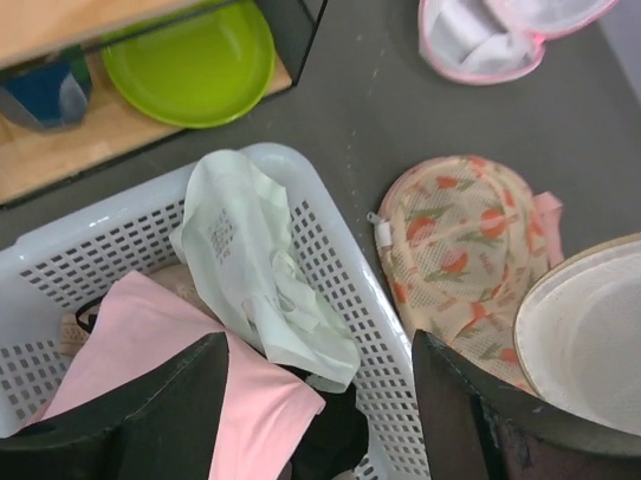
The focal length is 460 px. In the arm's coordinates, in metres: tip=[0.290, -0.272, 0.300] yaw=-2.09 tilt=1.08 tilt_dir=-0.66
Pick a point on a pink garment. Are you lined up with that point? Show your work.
Pink garment: pixel (239, 427)
Spot straight below the gripper: (258, 358)
Error right in the picture ≈ -0.013 m
Error up in the picture ≈ -0.041 m
Picture right, in the arm's axes = (cos(yaw), sin(yaw)) = (cos(-2.09), sin(-2.09)) = (-0.496, -0.868)
Picture up, in the arm's axes = (-sin(yaw), cos(yaw)) = (0.868, -0.496)
Move = error right · picture right + error up · picture up = -0.013 · (-0.496, -0.868) + (-0.041) · (0.868, -0.496) = (-0.029, 0.032) m
New position = tip + move = (0.290, -0.272) + (-0.029, 0.032) = (0.261, -0.240) m
Length of the move = √((-0.029)² + 0.032²) = 0.043 m
Lined up (within 0.02 m)? 0.043 ≥ 0.02, so no
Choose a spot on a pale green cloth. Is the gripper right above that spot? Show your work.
Pale green cloth: pixel (263, 272)
Spot straight below the gripper: (258, 358)
Error right in the picture ≈ -0.002 m
Error up in the picture ≈ 0.052 m
Picture right, in the arm's axes = (cos(yaw), sin(yaw)) = (cos(-2.09), sin(-2.09)) = (-0.496, -0.868)
Picture up, in the arm's axes = (-sin(yaw), cos(yaw)) = (0.868, -0.496)
Move = error right · picture right + error up · picture up = -0.002 · (-0.496, -0.868) + 0.052 · (0.868, -0.496) = (0.046, -0.024) m
New position = tip + move = (0.290, -0.272) + (0.046, -0.024) = (0.336, -0.296) m
Length of the move = √(0.046² + (-0.024)²) = 0.052 m
Lined up (within 0.02 m)? 0.052 ≥ 0.02, so no
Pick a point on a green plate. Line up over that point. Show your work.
Green plate: pixel (192, 65)
Spot straight below the gripper: (258, 358)
Error right in the picture ≈ -0.057 m
Error up in the picture ≈ 0.266 m
Picture right, in the arm's axes = (cos(yaw), sin(yaw)) = (cos(-2.09), sin(-2.09)) = (-0.496, -0.868)
Picture up, in the arm's axes = (-sin(yaw), cos(yaw)) = (0.868, -0.496)
Move = error right · picture right + error up · picture up = -0.057 · (-0.496, -0.868) + 0.266 · (0.868, -0.496) = (0.259, -0.082) m
New position = tip + move = (0.290, -0.272) + (0.259, -0.082) = (0.549, -0.354) m
Length of the move = √(0.259² + (-0.082)²) = 0.272 m
Lined up before moving (within 0.02 m)? 0.272 ≥ 0.02, so no
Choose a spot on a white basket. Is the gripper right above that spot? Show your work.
White basket: pixel (109, 231)
Spot straight below the gripper: (258, 358)
Error right in the picture ≈ -0.102 m
Error up in the picture ≈ 0.087 m
Picture right, in the arm's axes = (cos(yaw), sin(yaw)) = (cos(-2.09), sin(-2.09)) = (-0.496, -0.868)
Picture up, in the arm's axes = (-sin(yaw), cos(yaw)) = (0.868, -0.496)
Move = error right · picture right + error up · picture up = -0.102 · (-0.496, -0.868) + 0.087 · (0.868, -0.496) = (0.126, 0.045) m
New position = tip + move = (0.290, -0.272) + (0.126, 0.045) = (0.416, -0.227) m
Length of the move = √(0.126² + 0.045²) = 0.134 m
Lined up (within 0.02 m)? 0.134 ≥ 0.02, so no
